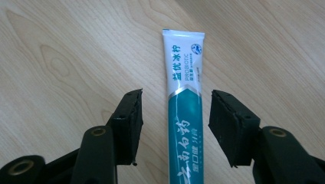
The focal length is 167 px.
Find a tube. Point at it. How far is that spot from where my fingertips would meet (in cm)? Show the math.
Where the fingertips would meet: pixel (175, 102), depth ≈ 11.2 cm
Tube: pixel (185, 111), depth ≈ 15.4 cm
Ahead = object depth - fingertip depth = 15.4 - 11.2 = 4.2 cm
Right of the fingertips ≈ 1.2 cm
Down from the fingertips ≈ 1.2 cm
Total distance = sqrt(ahead^2 + right^2 + down^2) = sqrt(4.2^2 + 1.2^2 + 1.2^2) = 4.5 cm
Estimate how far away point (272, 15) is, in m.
0.198
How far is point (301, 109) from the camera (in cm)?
18.2
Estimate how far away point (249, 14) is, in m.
0.196
